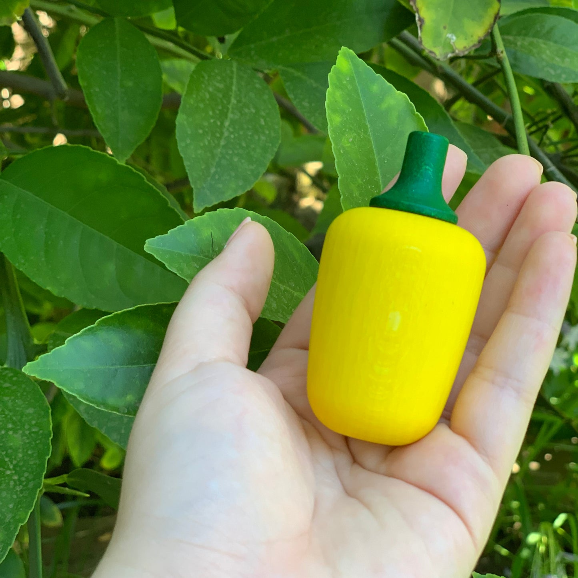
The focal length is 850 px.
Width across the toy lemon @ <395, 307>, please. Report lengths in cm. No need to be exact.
4 centimeters.

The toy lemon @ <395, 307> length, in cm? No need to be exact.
8 centimeters.

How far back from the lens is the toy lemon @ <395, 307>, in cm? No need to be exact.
21 centimeters.

